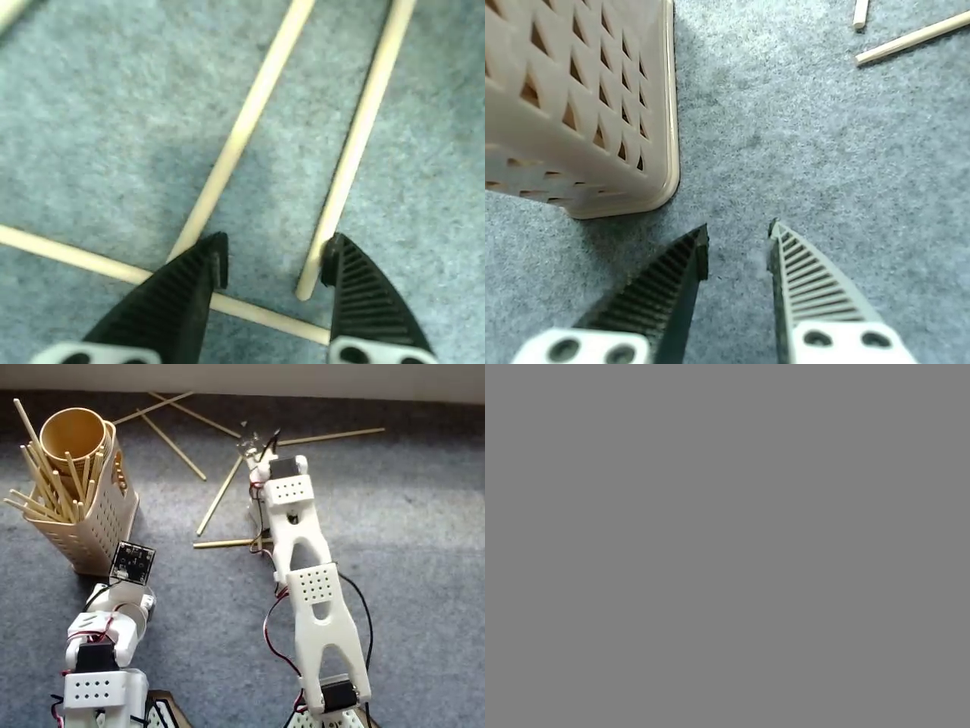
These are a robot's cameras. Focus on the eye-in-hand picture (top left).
For the point at column 22, row 118 versus the point at column 304, row 311, closer to the camera is the point at column 22, row 118.
For the point at column 445, row 50 versus the point at column 151, row 336, closer to the camera is the point at column 151, row 336.
For the slanted stick near column 242, row 128 versus the point at column 401, row 293, closer to the camera is the slanted stick near column 242, row 128.
Taking depth into account, the point at column 22, row 118 and the slanted stick near column 242, row 128 are 7.6cm apart.
The photo places the point at column 80, row 204 at a depth of 12.9cm.
